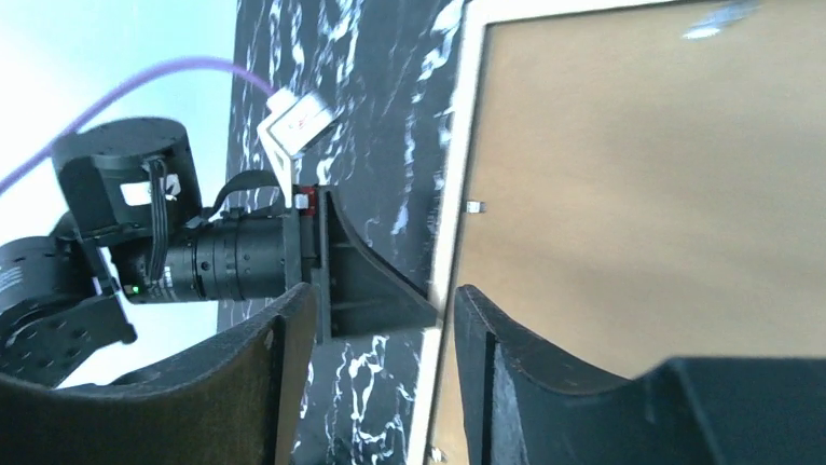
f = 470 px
> What's the straight-line gap from fingertip to the brown backing board seen at (661, 243)?
Approximately 15.9 cm
